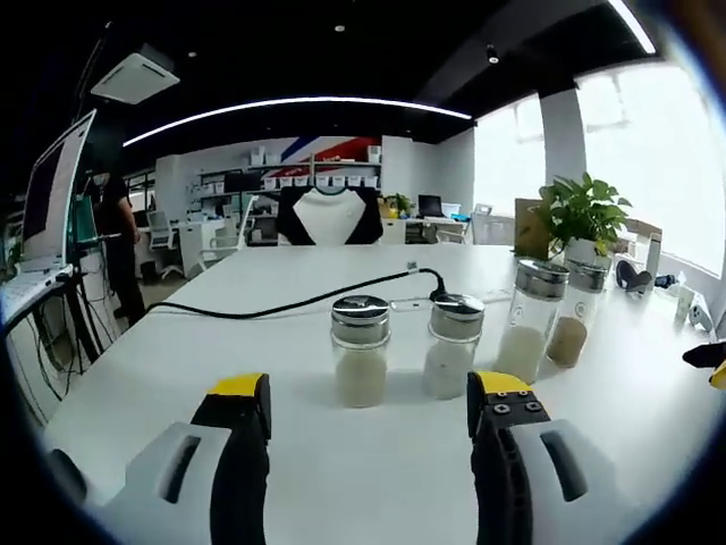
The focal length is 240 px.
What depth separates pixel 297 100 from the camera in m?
2.702

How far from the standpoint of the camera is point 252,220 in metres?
4.234

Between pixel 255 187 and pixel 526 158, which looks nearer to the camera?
pixel 526 158

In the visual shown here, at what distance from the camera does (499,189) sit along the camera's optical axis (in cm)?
312.1

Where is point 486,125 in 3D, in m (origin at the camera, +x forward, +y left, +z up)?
(3.151, -1.954, 2.452)

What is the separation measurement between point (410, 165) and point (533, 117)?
9.973 ft

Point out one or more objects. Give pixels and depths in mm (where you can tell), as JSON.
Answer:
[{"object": "black cable", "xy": [297, 304]}, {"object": "potted plant", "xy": [582, 216]}, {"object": "white table", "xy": [170, 363]}, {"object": "tall white-filled bottle", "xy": [531, 336], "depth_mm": 177}, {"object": "tall brown-filled bottle", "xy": [574, 326]}]

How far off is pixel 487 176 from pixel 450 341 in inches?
158.80

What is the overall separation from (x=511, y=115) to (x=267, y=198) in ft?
15.677

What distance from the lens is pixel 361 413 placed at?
0.174 metres

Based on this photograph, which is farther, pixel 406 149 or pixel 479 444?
pixel 406 149

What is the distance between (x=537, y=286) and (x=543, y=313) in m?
0.027

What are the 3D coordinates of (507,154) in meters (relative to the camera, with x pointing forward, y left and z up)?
(2.806, -2.026, 1.706)

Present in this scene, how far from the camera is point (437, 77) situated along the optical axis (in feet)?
7.819

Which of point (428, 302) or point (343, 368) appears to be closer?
point (343, 368)

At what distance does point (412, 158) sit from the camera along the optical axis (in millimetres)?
4813

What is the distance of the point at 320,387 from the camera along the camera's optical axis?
0.202 meters

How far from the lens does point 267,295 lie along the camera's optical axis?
412mm
